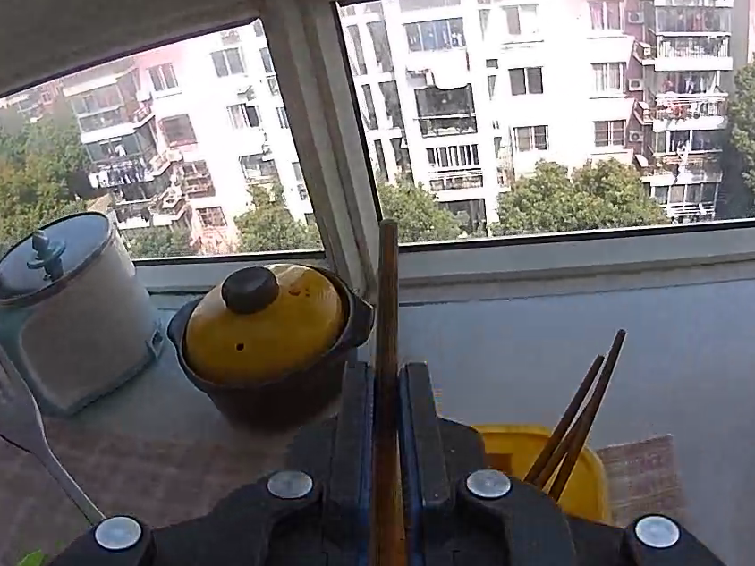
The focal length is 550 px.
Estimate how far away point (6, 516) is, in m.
0.402
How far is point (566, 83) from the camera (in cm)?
49.6
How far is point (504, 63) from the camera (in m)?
0.496
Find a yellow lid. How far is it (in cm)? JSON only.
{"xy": [268, 322], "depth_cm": 44.6}
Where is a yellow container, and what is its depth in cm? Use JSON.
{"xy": [512, 447], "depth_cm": 27.5}
